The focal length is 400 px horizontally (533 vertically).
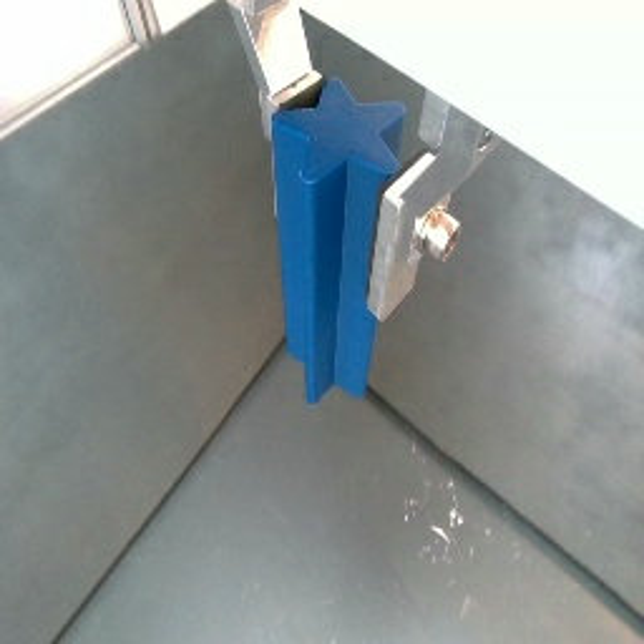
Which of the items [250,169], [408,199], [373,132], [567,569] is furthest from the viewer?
[250,169]

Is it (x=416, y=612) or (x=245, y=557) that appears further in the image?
(x=245, y=557)

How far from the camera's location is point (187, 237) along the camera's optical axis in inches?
12.26

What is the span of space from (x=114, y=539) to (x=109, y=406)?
73 millimetres

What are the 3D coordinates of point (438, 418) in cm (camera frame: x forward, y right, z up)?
(30.5, 9.7, -5.5)

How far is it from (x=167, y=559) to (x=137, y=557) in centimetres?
2.3

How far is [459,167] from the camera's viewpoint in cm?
10.1

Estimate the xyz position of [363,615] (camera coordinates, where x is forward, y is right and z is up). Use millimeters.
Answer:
(267, 33, -148)

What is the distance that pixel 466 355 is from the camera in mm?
296

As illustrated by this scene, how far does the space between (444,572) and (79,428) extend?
265mm

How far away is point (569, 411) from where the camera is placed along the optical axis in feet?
0.868

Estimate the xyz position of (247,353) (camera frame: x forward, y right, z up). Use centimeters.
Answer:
(34.2, -5.8, -1.9)

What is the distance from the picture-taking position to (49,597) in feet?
0.854

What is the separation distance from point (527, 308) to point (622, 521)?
11.8 centimetres

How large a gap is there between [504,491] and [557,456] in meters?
0.040

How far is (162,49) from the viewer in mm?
298

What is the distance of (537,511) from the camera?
274 mm

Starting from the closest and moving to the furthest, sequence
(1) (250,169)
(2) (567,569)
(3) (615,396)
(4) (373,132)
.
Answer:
1. (4) (373,132)
2. (3) (615,396)
3. (2) (567,569)
4. (1) (250,169)

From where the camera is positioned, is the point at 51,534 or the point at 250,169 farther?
the point at 250,169

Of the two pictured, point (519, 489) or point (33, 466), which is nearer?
point (33, 466)

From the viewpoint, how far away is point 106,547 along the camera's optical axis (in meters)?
0.280

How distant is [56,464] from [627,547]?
1.236ft

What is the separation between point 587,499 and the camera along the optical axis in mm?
260
